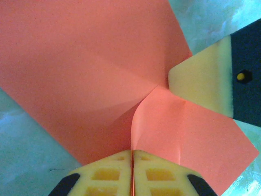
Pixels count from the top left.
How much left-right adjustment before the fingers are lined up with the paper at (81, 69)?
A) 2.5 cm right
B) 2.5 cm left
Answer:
B) 2.5 cm left
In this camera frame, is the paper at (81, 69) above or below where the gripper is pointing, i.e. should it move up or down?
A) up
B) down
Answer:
A) up
